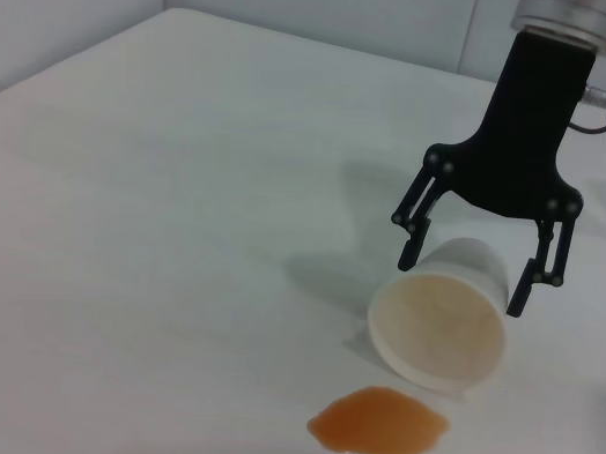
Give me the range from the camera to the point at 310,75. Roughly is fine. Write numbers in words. Seven hundred seventy-nine millimetres
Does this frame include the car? No
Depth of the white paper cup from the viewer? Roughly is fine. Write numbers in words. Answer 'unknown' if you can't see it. Four hundred twenty-four millimetres
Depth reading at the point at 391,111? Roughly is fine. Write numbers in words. Seven hundred thirty-one millimetres
